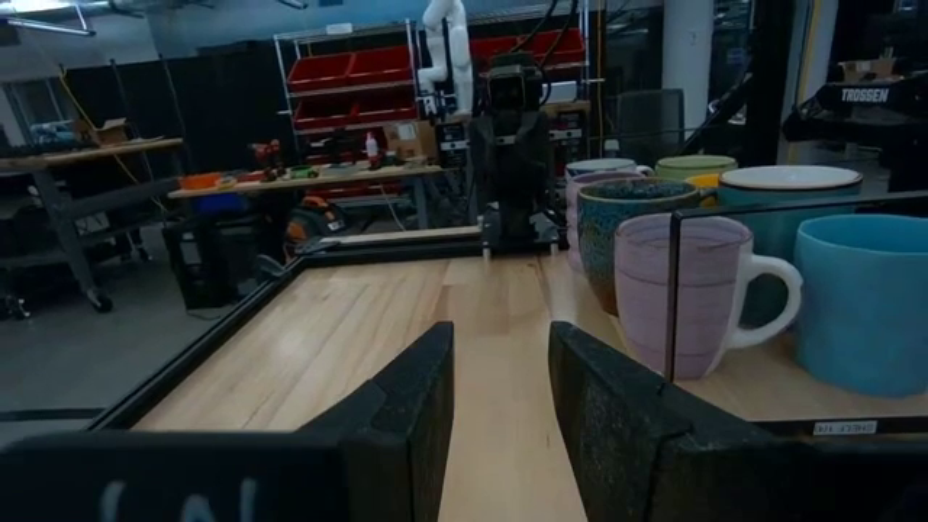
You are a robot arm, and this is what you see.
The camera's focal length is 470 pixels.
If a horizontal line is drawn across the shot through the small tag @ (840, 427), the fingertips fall above it.
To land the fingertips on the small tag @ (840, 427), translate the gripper 22 cm right, 14 cm down and 14 cm forward.
